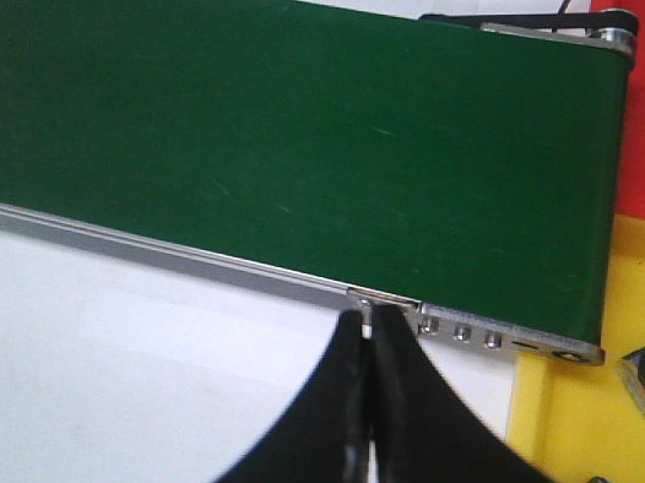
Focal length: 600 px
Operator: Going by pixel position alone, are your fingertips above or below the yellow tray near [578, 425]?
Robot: above
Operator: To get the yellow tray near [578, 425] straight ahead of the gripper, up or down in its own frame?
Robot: down
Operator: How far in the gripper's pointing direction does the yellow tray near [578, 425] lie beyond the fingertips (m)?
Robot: 0.149
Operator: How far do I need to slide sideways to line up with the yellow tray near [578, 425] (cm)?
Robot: right 10.3
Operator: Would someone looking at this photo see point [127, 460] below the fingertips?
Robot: yes
